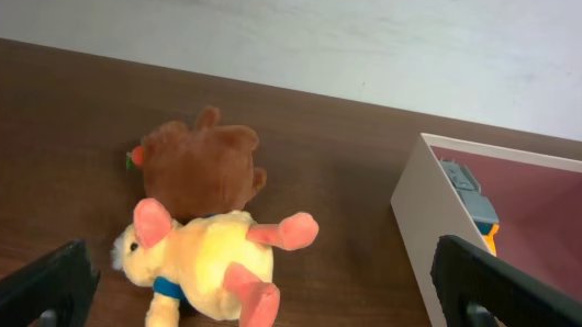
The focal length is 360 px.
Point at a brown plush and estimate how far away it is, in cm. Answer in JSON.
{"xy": [202, 178], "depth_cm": 28.9}
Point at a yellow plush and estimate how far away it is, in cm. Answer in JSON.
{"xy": [204, 261], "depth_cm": 21.9}
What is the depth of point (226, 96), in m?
0.56
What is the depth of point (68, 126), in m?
0.42
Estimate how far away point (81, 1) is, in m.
0.58
